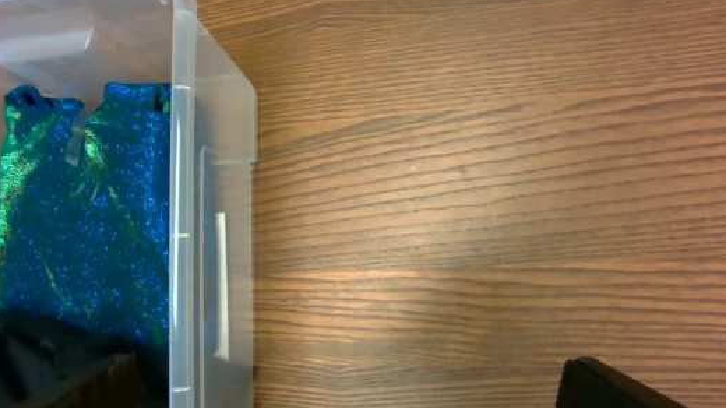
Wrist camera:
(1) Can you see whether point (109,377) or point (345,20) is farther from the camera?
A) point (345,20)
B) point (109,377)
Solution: A
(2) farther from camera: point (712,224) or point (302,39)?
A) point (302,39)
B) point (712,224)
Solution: A
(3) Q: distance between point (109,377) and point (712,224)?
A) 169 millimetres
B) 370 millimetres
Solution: B
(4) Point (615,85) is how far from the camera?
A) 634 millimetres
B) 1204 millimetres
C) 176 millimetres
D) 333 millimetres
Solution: D
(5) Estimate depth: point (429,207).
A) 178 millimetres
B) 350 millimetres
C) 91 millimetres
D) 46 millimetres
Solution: B
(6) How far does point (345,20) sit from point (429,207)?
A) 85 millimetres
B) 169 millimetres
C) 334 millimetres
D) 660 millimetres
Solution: B
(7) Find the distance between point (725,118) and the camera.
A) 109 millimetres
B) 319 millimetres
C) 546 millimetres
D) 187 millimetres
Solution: B
